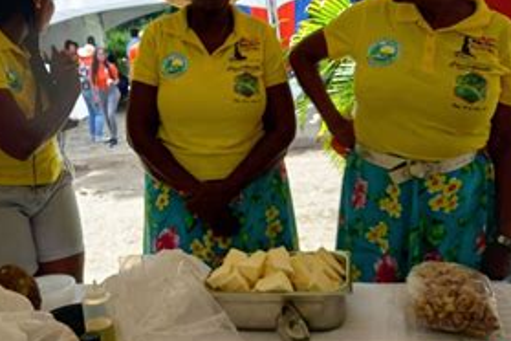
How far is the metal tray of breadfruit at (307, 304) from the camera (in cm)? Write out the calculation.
Endpoints: (217, 302), (348, 261)
Real size ≈ 29.6 cm
Size in pixels = √((348 − 217)² + (302 − 261)²) = 137 px
Focal length ≈ 620 px
Depth = focal length × real size ÷ size in pixels = 620 × 29.6 ÷ 137 = 134.0 cm
